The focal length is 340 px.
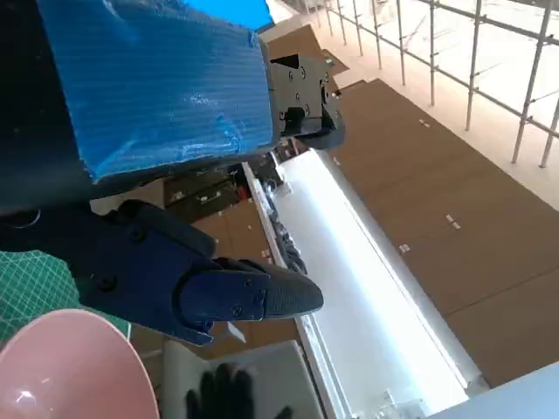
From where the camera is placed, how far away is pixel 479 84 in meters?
2.977

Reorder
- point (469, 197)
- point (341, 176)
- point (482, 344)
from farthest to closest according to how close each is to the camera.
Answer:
point (341, 176) → point (469, 197) → point (482, 344)

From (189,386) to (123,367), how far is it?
3.300 feet

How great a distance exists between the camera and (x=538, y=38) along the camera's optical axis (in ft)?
7.852

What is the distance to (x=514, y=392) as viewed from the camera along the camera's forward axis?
751mm

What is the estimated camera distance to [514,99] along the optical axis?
2713 mm

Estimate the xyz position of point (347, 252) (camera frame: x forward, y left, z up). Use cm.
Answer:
(238.3, -47.7, -28.5)

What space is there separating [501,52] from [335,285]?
2.308 metres

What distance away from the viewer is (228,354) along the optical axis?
1.554 metres

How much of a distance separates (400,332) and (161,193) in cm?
220.5

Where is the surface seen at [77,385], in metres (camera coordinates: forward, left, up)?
(0.318, 0.189, -0.163)

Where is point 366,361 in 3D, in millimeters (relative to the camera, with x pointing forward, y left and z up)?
(1845, -476, -813)

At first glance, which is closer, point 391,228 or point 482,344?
point 482,344

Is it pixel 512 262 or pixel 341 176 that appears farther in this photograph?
pixel 341 176

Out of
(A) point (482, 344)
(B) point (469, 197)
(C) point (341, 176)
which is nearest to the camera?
(A) point (482, 344)

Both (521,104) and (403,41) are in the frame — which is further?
(403,41)

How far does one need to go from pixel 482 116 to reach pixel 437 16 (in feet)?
3.528

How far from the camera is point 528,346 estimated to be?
1487 millimetres

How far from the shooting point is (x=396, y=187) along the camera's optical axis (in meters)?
2.357

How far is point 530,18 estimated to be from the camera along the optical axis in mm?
2439

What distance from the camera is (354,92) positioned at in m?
3.311

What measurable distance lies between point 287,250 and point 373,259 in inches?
23.25

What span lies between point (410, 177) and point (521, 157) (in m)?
0.933
